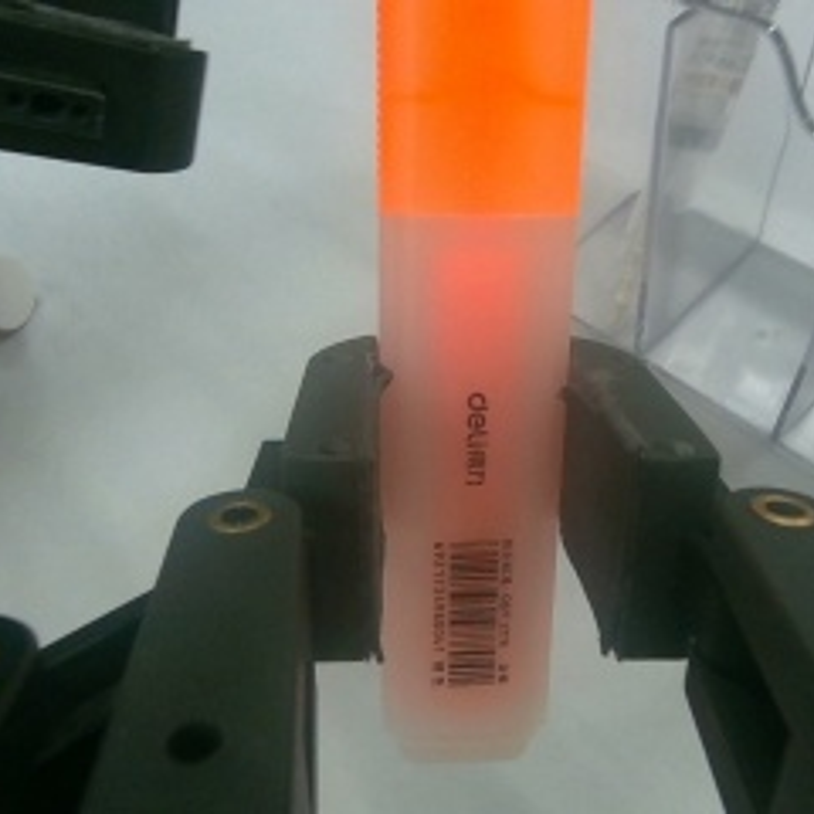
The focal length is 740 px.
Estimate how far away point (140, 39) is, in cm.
12.9
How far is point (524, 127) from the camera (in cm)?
7.9
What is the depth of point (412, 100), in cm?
8.3
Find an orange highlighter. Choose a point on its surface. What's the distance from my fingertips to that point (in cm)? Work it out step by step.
Where the fingertips would meet: at (474, 449), depth ≈ 11.2 cm
Orange highlighter: at (479, 59), depth ≈ 7.8 cm
Forward = object depth - fingertip depth = 7.8 - 11.2 = -3.4 cm
Right of the fingertips ≈ -0.2 cm
Down from the fingertips ≈ -4.4 cm
Distance = √(forward² + right² + down²) = √((-3.4)² + (-0.2)² + (-4.4)²) = 5.6 cm
